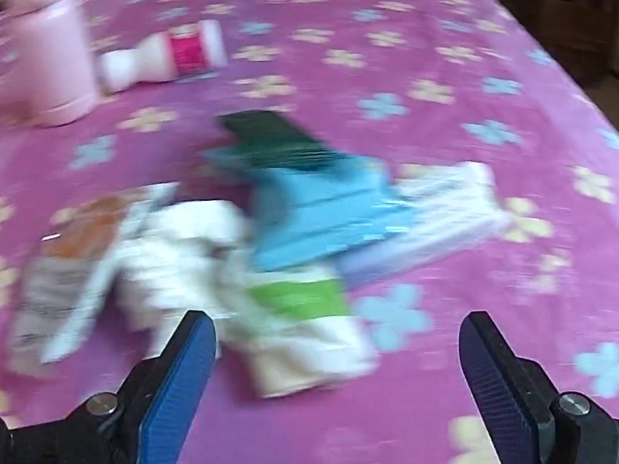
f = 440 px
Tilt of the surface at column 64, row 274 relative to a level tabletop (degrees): 25
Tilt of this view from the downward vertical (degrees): 40
